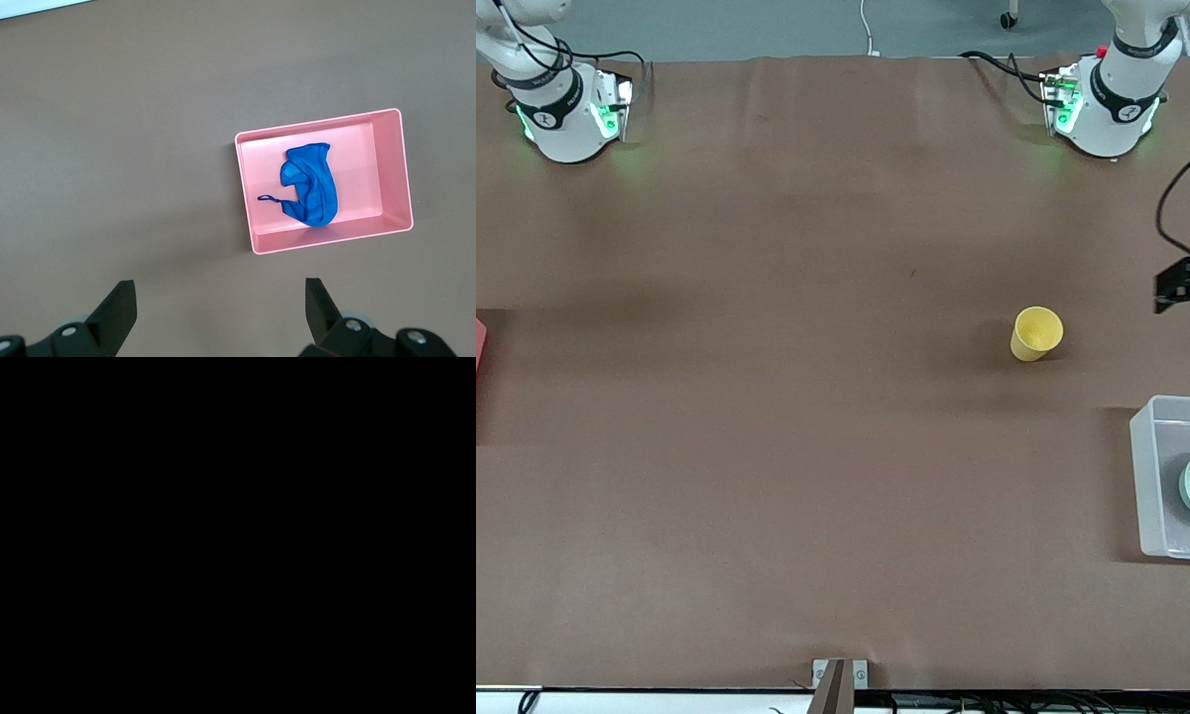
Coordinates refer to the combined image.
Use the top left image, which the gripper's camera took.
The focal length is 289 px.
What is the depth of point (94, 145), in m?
0.646
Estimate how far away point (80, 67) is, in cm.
63.1
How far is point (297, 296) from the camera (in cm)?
67.6
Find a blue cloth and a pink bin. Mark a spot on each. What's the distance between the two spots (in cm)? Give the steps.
Blue cloth: pixel (312, 184), depth ~ 62.5 cm
Pink bin: pixel (245, 193), depth ~ 57.8 cm
Gap in the image plane ~ 14.7 cm
Depth gap = 62.5 - 57.8 = 4.7 cm
Straight-line distance = sqrt(gap in the image plane**2 + depth gap**2) = sqrt(14.7**2 + 4.7**2) = 15.4 cm
